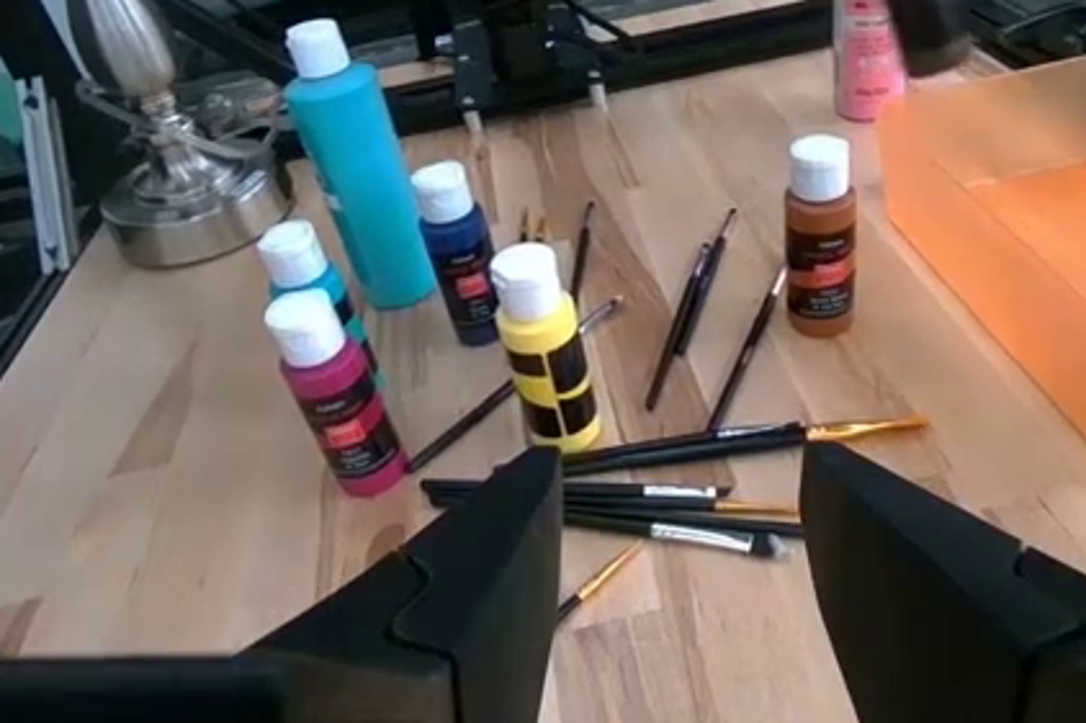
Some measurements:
### If the yellow bottle located at [539, 333] were stacked directly on top of the pink-red bottle located at [322, 356], which way would the yellow bottle located at [539, 333] have to shift sideways in the image: right or left?
Left.

### To stop the brown bottle located at [819, 201] from being pushed sideways into the pink-red bottle located at [322, 356], which side of the brown bottle located at [819, 201] should a stopper go on, left or right, as the camera sees it?
Left.

### Would the claim 'the brown bottle located at [819, 201] sits to the left of the yellow bottle located at [539, 333] from the camera's view' be a mistake?
Yes.

